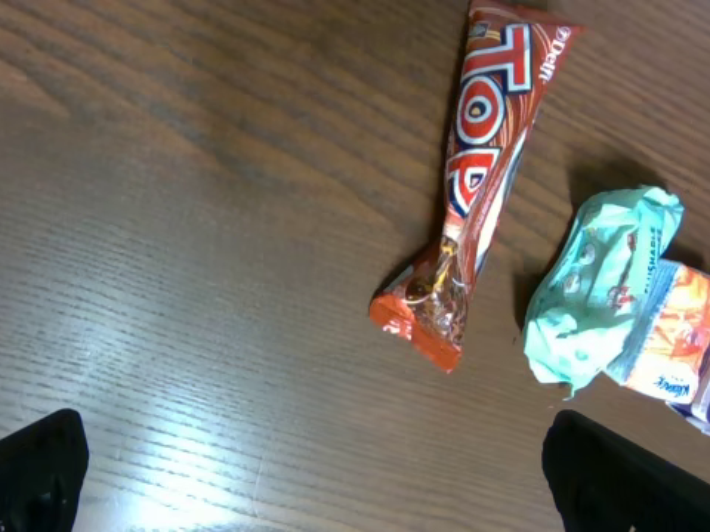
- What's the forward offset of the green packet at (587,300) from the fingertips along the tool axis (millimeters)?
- 138 millimeters
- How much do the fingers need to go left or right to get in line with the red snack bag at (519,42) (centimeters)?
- Right: 9.0 centimeters
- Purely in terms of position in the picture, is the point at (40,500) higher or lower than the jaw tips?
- Lower
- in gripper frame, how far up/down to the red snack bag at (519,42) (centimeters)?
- Up: 6.9 centimeters
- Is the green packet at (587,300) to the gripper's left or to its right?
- Right
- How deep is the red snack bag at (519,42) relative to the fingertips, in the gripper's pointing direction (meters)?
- 0.161 meters
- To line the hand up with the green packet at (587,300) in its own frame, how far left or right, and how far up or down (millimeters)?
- Right: 137 millimeters / down: 49 millimeters
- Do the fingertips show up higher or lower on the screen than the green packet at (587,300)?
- Lower
